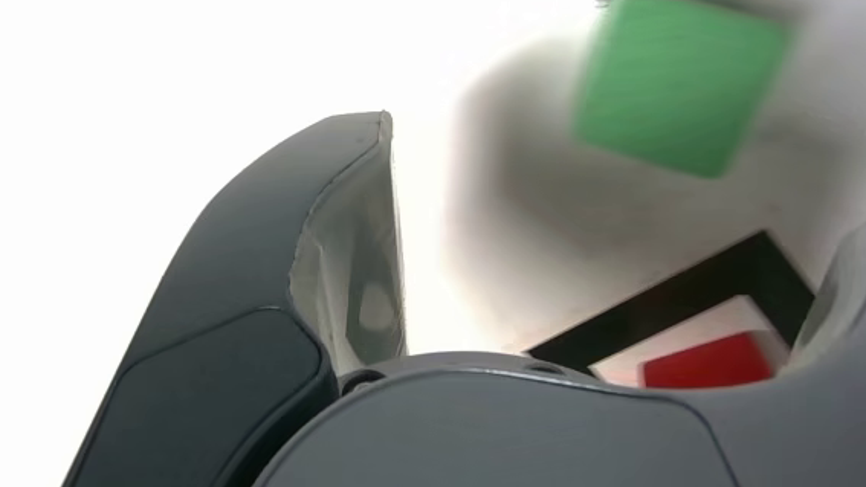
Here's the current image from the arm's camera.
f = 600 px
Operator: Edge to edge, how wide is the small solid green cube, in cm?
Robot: 4
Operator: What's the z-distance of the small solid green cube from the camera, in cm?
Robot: 15
